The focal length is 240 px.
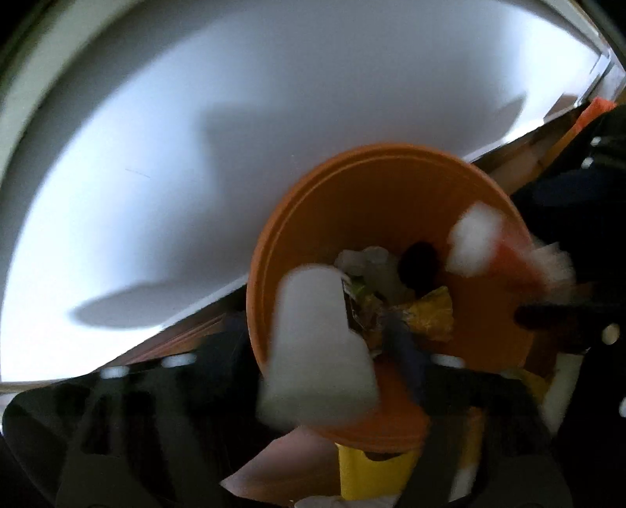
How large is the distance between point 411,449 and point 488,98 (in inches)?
13.80

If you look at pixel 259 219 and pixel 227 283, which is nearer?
pixel 259 219

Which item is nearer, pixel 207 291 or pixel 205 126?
pixel 205 126

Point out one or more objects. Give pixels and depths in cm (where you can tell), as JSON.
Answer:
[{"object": "orange trash bin", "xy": [391, 187], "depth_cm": 20.9}, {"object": "grey-white bottle", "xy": [317, 347]}]

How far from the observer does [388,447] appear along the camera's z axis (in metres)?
0.121

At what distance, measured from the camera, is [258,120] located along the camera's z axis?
11.8 centimetres

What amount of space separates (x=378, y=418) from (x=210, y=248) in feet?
0.694

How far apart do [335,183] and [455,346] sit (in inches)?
8.87

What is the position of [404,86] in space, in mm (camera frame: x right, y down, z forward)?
(65, -122, 135)

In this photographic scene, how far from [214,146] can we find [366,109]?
0.106 metres

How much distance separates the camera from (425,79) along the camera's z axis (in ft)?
0.436

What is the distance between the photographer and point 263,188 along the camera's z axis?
0.583ft

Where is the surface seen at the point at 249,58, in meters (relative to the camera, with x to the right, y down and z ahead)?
(-0.030, -0.089, 0.080)

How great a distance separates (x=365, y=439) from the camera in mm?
129

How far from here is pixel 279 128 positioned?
0.431 feet

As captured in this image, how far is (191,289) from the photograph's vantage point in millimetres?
264

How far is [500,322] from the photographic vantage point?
174 millimetres

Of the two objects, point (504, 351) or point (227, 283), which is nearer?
point (504, 351)
